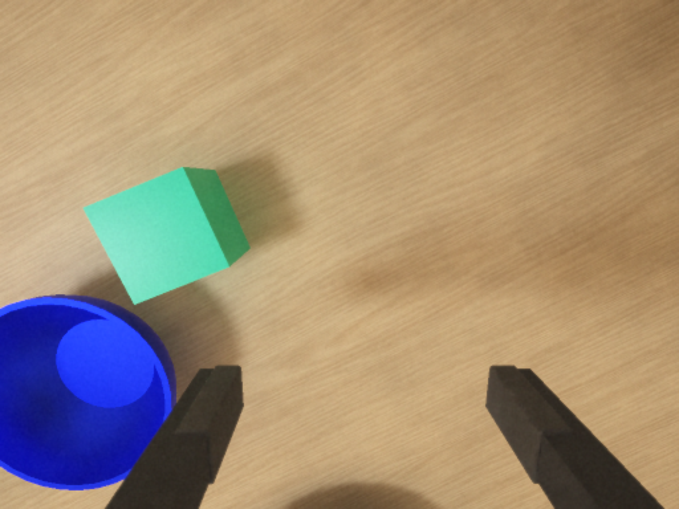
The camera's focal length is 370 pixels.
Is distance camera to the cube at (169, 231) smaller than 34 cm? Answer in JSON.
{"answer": true}
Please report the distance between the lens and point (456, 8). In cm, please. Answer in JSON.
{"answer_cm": 18.0}
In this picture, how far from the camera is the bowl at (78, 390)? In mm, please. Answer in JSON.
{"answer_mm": 209}
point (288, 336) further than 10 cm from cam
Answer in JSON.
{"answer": true}
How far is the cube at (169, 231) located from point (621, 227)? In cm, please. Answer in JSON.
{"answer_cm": 23.0}
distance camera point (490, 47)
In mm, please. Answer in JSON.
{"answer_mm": 184}
